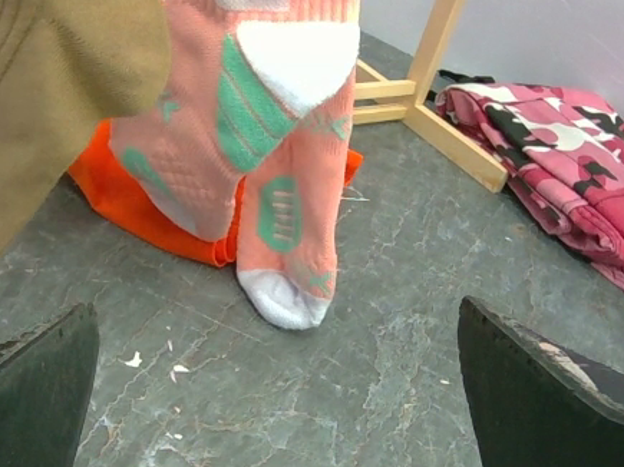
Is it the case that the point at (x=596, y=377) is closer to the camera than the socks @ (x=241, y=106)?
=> yes
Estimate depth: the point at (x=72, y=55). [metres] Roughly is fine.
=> 0.23 metres
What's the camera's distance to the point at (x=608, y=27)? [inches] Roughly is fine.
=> 28 inches
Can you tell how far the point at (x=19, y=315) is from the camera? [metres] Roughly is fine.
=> 0.33 metres
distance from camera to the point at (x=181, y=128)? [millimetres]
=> 327 millimetres
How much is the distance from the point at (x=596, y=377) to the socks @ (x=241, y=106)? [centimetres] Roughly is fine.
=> 22 centimetres
